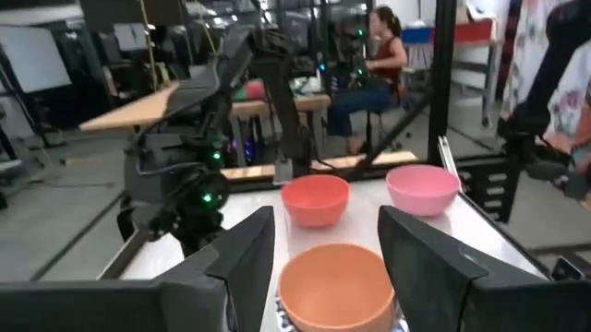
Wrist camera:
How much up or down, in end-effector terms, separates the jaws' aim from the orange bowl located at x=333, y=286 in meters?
down: 0.261 m
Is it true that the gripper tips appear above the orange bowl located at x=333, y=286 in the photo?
yes
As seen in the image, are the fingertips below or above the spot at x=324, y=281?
above
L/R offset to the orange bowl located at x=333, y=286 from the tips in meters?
right: 0.042 m
